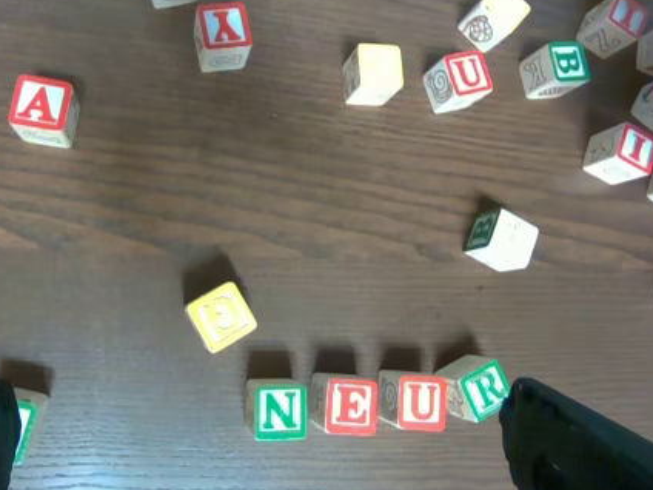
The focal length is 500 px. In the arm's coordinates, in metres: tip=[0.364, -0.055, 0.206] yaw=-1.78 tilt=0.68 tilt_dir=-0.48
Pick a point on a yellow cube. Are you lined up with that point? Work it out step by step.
Yellow cube: at (373, 67)
Spot straight below the gripper: (178, 353)
Offset right in the picture ≈ 0.115 m
Offset up in the picture ≈ 0.181 m
Picture right, in the arm's axes = (cos(yaw), sin(yaw)) = (cos(-1.78), sin(-1.78)) = (-0.208, -0.978)
Picture up, in the arm's axes = (-sin(yaw), cos(yaw)) = (0.978, -0.208)
Move = offset right × picture right + offset up × picture up = 0.115 × (-0.208, -0.978) + 0.181 × (0.978, -0.208) = (0.153, -0.150) m
Goal = tip + move = (0.364, -0.055) + (0.153, -0.150) = (0.517, -0.205) m
Distance to move = √(0.153² + (-0.150)²) = 0.214 m
Lined up (within 0.02 m)? 0.214 ≥ 0.02, so no
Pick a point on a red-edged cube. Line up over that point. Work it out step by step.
Red-edged cube: at (342, 393)
Spot straight below the gripper: (178, 353)
Offset right in the picture ≈ 0.090 m
Offset up in the picture ≈ -0.021 m
Picture right, in the arm's axes = (cos(yaw), sin(yaw)) = (cos(-1.78), sin(-1.78)) = (-0.208, -0.978)
Picture up, in the arm's axes = (-sin(yaw), cos(yaw)) = (0.978, -0.208)
Move = offset right × picture right + offset up × picture up = 0.090 × (-0.208, -0.978) + (-0.021) × (0.978, -0.208) = (-0.039, -0.084) m
Goal = tip + move = (0.364, -0.055) + (-0.039, -0.084) = (0.325, -0.139) m
Distance to move = √((-0.039)² + (-0.084)²) = 0.093 m
Lined up before moving (within 0.02 m)? 0.093 ≥ 0.02, so no
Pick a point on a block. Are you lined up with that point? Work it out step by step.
Block: at (219, 313)
Spot straight below the gripper: (178, 353)
Offset right in the picture ≈ 0.020 m
Offset up in the picture ≈ 0.024 m
Picture right, in the arm's axes = (cos(yaw), sin(yaw)) = (cos(-1.78), sin(-1.78)) = (-0.208, -0.978)
Picture up, in the arm's axes = (-sin(yaw), cos(yaw)) = (0.978, -0.208)
Move = offset right × picture right + offset up × picture up = 0.020 × (-0.208, -0.978) + 0.024 × (0.978, -0.208) = (0.019, -0.025) m
Goal = tip + move = (0.364, -0.055) + (0.019, -0.025) = (0.383, -0.080) m
Distance to move = √(0.019² + (-0.025)²) = 0.031 m
Lined up (within 0.02 m)? 0.031 ≥ 0.02, so no
